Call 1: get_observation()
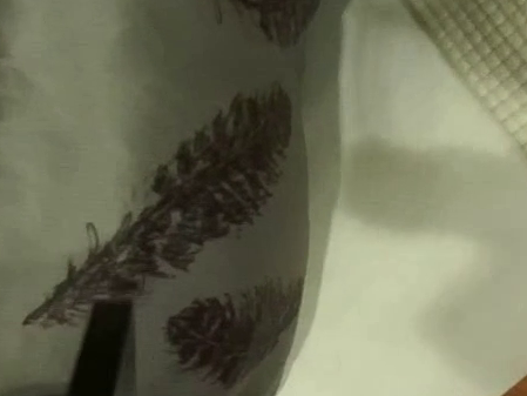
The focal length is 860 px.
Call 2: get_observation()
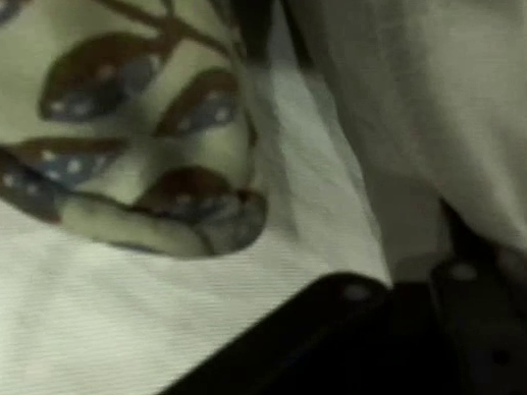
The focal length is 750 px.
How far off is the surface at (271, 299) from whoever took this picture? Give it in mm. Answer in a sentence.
The surface at (271, 299) lies at roughly 205mm from the camera.

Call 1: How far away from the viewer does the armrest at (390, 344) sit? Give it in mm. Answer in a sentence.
By my estimate, the armrest at (390, 344) is 444mm from the camera.

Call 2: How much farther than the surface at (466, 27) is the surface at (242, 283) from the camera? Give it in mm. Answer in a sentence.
Measured from the camera, the surface at (242, 283) sits behind the surface at (466, 27) by 71mm.

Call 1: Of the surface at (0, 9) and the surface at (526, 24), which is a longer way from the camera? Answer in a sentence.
Of the surface at (0, 9) and the surface at (526, 24), the one with the larger depth is the surface at (526, 24).

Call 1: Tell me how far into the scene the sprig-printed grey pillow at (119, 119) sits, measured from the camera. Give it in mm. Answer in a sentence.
The camera sees the sprig-printed grey pillow at (119, 119) at a depth of 253mm.

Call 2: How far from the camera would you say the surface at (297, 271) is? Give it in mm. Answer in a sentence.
The estimated depth of the surface at (297, 271) from the camera is 211mm.

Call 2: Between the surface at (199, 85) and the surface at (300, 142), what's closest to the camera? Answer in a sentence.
For the surface at (199, 85) versus the surface at (300, 142), closer to the camera is the surface at (199, 85).

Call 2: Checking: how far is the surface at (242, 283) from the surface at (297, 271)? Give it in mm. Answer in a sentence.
Measured in 3D, the distance from the surface at (242, 283) to the surface at (297, 271) is 17mm.

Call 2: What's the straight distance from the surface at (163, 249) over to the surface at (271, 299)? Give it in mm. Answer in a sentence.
As the crow flies, the surface at (163, 249) to the surface at (271, 299) is 83mm.

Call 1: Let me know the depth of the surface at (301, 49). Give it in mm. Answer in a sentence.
From where the picture was taken, the surface at (301, 49) is about 369mm away.

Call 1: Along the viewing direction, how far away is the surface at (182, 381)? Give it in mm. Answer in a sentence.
The surface at (182, 381) is at a depth of 283mm.

